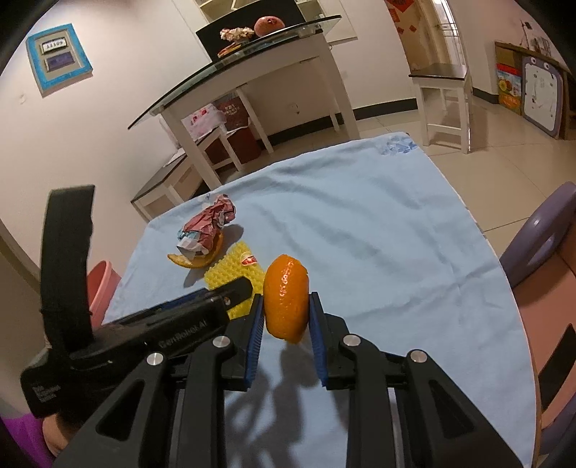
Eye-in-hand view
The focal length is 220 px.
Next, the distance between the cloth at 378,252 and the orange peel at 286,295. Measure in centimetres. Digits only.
9.5

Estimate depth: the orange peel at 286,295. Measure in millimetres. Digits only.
107

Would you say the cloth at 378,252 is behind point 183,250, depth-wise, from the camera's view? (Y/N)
N

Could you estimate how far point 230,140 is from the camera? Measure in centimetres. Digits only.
169.0

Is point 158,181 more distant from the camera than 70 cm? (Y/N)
Y

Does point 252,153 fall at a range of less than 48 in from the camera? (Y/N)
N

